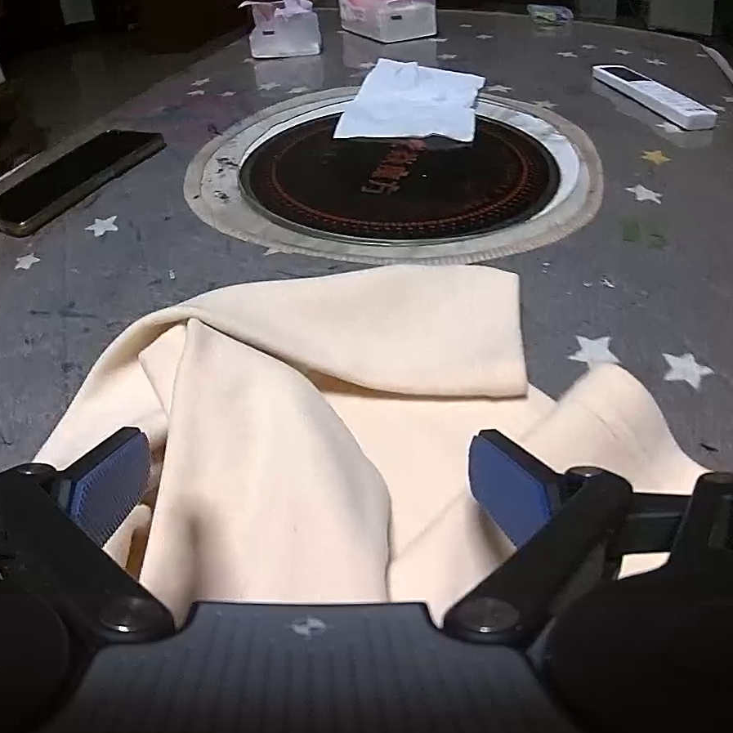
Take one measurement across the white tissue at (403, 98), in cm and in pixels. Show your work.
Actual span ~ 11.1 cm
Opposite edges: (354, 97), (475, 101)
Apparent span = sqrt((475 - 354)**2 + (101 - 97)**2) = 121 px
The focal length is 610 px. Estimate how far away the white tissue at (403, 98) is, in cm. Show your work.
Distance from the camera = focal length * actual span / apparent span = 610 * 11.1 / 121 = 56.0 cm
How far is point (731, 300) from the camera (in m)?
0.273
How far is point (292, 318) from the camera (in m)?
0.246
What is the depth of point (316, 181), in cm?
42.8
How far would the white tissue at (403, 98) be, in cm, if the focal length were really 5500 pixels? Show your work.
Distance from the camera = focal length * actual span / apparent span = 5500 * 11.1 / 121 = 504.5 cm
